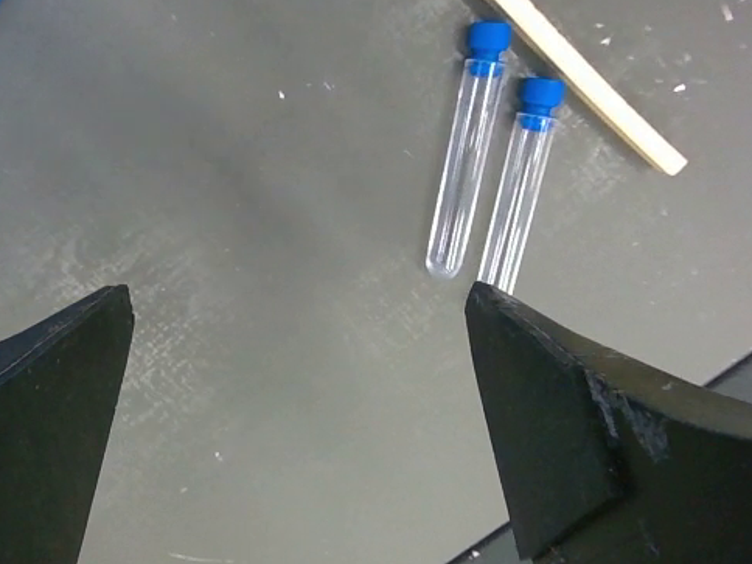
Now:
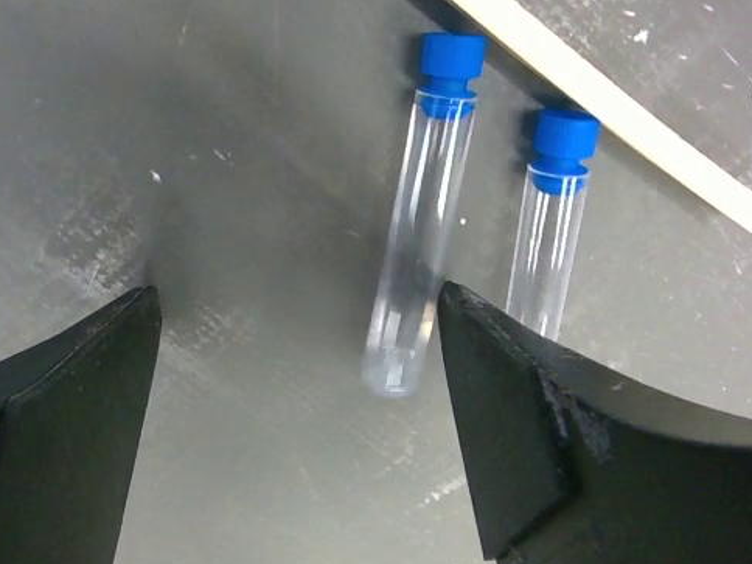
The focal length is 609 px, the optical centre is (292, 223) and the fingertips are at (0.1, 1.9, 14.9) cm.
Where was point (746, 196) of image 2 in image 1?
[668, 151]
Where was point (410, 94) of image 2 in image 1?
[461, 63]
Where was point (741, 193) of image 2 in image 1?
[663, 145]
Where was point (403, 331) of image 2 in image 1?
[450, 230]
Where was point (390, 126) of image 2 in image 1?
[446, 85]
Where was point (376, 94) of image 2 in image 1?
[440, 60]
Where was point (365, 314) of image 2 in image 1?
[426, 215]
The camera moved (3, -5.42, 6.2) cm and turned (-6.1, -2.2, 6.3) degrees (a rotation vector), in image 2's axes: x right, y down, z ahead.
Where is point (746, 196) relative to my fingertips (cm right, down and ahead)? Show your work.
Match in image 1: (668, 151)
Lens distortion: small
Corrected for the turn = (668, 151) rotated by (6.1, 2.2, -6.3) degrees = (696, 37)
Shift in y = 37 − 196 = -159 px
Pixels from centre = 37 − 223 = -186 px
Depth = (focal length × move down − pixels from centre × move ahead) / shift = (609 × (-5.42) − (-186) × 6.2) / (-159) = (-3300.78 − (-1153.2)) / (-159) = -2147.58 / (-159) = 13.5 cm
Right of the camera = (x − centre x) × depth / focal length = (746 − 292) × 13.5 / 609 = 10.1 cm
Down from the camera = (y − centre y) × depth / focal length = (196 − 223) × 13.5 / 609 = -0.6 cm
From the fingertips = (right, down, depth) − fingertips = (10.1, -0.6, 13.5) − (0.1, 1.9, 14.9) = (10.0, -2.5, -1.4) cm
Between the fingers? no
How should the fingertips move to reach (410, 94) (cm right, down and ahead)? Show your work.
Match in image 1: (461, 63)
Lens distortion: small
Corrected for the turn = (461, 63) rotated by (6.1, 2.2, -6.3) degrees = (470, -31)
Shift in y = -31 − 94 = -125 px
Pixels from centre = -31 − 223 = -254 px
Depth = (focal length × move down − pixels from centre × move ahead) / shift = (609 × (-5.42) − (-254) × 6.2) / (-125) = (-3300.78 − (-1574.8)) / (-125) = -1725.98 / (-125) = 13.8 cm
Right of the camera = (x − centre x) × depth / focal length = (410 − 292) × 13.8 / 609 = 2.7 cm
Down from the camera = (y − centre y) × depth / focal length = (94 − 223) × 13.8 / 609 = -2.9 cm
From the fingertips = (right, down, depth) − fingertips = (2.7, -2.9, 13.8) − (0.1, 1.9, 14.9) = (2.6, -4.8, -1.1) cm
Between the fingers? no
